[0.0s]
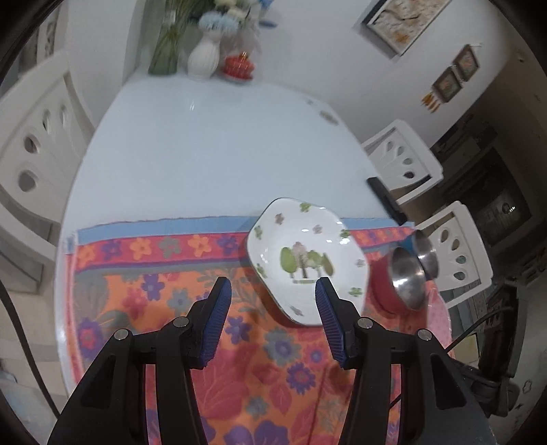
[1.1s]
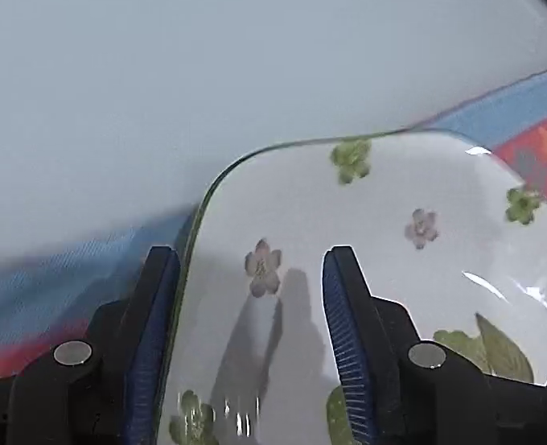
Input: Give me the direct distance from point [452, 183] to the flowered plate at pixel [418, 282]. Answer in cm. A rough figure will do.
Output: 4
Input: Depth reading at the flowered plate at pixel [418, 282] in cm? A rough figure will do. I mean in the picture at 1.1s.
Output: 17
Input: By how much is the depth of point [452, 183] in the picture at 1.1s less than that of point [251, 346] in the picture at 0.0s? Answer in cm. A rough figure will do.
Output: 3
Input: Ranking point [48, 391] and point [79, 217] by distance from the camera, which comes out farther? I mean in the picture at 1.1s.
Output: point [79, 217]
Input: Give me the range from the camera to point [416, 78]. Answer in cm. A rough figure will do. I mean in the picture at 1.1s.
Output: 23
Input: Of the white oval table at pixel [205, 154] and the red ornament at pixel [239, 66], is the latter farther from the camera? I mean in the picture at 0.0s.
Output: Yep
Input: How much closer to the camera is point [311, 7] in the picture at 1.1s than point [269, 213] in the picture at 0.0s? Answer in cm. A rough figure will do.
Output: 6
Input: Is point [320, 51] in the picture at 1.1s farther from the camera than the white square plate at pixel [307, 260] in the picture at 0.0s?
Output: Nope
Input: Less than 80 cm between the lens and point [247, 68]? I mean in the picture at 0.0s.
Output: Yep
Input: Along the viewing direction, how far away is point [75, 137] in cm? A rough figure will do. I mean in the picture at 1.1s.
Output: 15
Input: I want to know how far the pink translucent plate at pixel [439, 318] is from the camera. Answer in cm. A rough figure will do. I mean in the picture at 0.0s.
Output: 31
